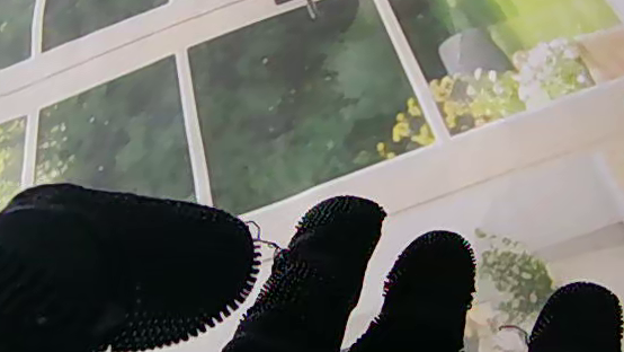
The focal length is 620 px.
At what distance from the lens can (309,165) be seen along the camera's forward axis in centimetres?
53.1

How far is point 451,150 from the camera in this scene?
19.71 inches

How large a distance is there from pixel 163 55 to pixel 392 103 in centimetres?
25.9

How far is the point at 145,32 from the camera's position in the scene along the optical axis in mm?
667

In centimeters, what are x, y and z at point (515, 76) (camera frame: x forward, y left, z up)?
(51.4, -17.3, 8.5)

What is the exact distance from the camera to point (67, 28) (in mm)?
707

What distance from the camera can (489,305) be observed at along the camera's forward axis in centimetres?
44.5

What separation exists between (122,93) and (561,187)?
0.433 m

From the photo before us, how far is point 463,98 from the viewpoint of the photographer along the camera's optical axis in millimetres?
518

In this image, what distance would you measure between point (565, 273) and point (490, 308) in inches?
2.34

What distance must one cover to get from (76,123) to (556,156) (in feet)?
1.527

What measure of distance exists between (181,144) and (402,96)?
21.2 cm

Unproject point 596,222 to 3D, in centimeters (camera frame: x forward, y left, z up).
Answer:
(45.2, -20.9, -3.3)

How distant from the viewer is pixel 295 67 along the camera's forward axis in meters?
0.585

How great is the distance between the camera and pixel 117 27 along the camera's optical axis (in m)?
0.684

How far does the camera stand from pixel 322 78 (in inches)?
22.40

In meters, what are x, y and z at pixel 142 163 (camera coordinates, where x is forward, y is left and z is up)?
(0.590, 0.160, 0.014)

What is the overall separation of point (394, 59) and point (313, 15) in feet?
0.344
